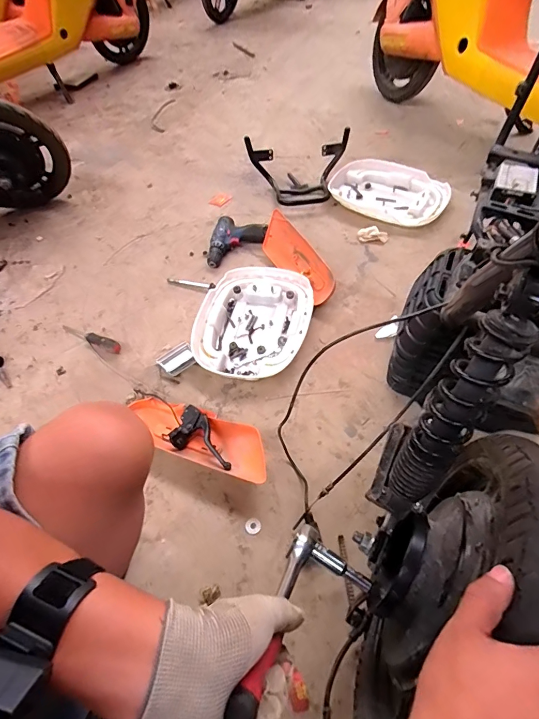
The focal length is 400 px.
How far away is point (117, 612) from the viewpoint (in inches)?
9.98

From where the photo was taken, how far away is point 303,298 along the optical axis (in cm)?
103.5

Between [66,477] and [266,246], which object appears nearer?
[66,477]

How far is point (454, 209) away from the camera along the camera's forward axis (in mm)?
1262

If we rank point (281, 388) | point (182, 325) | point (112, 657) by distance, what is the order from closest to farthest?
1. point (112, 657)
2. point (281, 388)
3. point (182, 325)

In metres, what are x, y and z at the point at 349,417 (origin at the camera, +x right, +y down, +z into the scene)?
(0.171, 0.123, 0.842)

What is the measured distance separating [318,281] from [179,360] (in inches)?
16.82

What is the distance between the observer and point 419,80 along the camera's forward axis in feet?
5.572

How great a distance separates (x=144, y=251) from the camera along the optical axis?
1.237m

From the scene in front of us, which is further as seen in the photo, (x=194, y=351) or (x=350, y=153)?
(x=350, y=153)

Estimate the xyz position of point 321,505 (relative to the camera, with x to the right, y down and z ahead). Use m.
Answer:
(0.096, 0.270, 0.730)

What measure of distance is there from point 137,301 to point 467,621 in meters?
1.008

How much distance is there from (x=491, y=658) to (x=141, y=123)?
6.707 feet

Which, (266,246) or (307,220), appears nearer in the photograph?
(266,246)

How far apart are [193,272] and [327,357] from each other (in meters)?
0.491

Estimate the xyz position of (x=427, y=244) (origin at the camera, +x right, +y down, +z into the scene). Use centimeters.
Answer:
(46.7, -34.1, 117.8)

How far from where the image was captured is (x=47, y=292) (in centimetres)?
111.9

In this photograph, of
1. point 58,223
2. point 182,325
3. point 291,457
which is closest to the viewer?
point 291,457

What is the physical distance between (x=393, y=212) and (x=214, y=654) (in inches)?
50.66

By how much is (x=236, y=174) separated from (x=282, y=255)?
549 mm

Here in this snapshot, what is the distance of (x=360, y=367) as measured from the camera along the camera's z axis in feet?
3.046

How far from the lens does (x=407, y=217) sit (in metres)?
1.255

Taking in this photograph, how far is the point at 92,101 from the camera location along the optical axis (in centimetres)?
188.7
